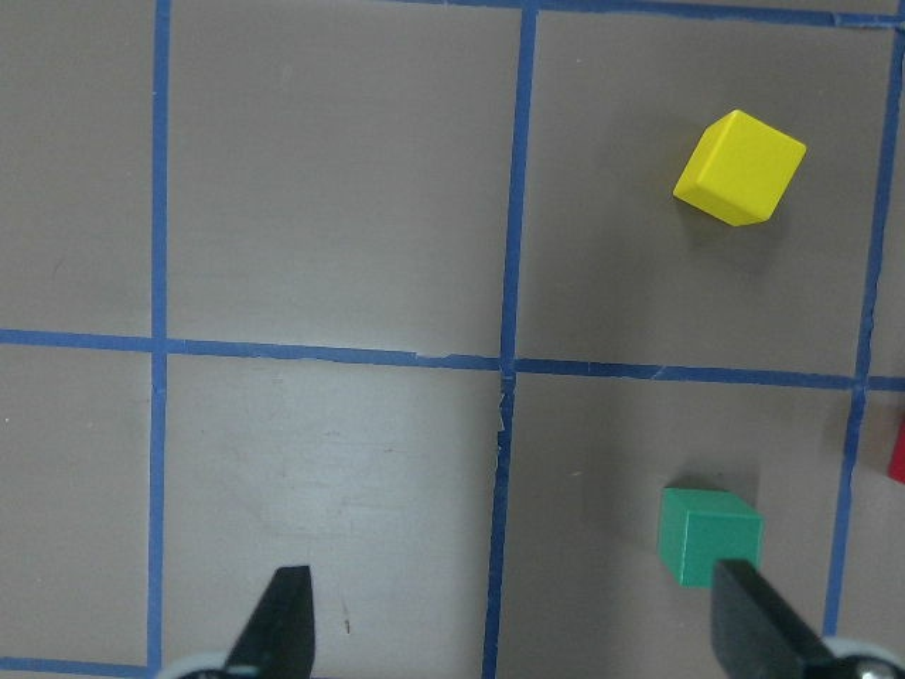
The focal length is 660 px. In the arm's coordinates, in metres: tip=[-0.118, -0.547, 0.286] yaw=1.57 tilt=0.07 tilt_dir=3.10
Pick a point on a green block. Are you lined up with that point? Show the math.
Green block: at (709, 526)
Spot straight below the gripper: (477, 405)
Gap right in the image ≈ 0.142 m
Gap up in the image ≈ -0.073 m
Image right, in the arm's axes = (cos(yaw), sin(yaw)) = (cos(1.57), sin(1.57)) = (0.001, 1.000)
Image up, in the arm's axes = (-sin(yaw), cos(yaw)) = (-1.000, 0.001)
Move = gap right × image right + gap up × image up = 0.142 × (0.001, 1.000) + (-0.073) × (-1.000, 0.001) = (0.073, 0.142) m
New position = tip + move = (-0.118, -0.547) + (0.073, 0.142) = (-0.045, -0.405) m
Length of the move = √(0.073² + 0.142²) = 0.160 m
Lined up (within 0.02 m)? 0.160 ≥ 0.02, so no
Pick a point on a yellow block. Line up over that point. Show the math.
Yellow block: at (743, 163)
Spot straight below the gripper: (477, 405)
Gap right in the image ≈ 0.160 m
Gap up in the image ≈ 0.148 m
Image right, in the arm's axes = (cos(yaw), sin(yaw)) = (cos(1.57), sin(1.57)) = (0.001, 1.000)
Image up, in the arm's axes = (-sin(yaw), cos(yaw)) = (-1.000, 0.001)
Move = gap right × image right + gap up × image up = 0.160 × (0.001, 1.000) + 0.148 × (-1.000, 0.001) = (-0.148, 0.160) m
New position = tip + move = (-0.118, -0.547) + (-0.148, 0.160) = (-0.266, -0.387) m
Length of the move = √((-0.148)² + 0.160²) = 0.218 m
Lined up before the move (within 0.02 m)? 0.218 ≥ 0.02, so no
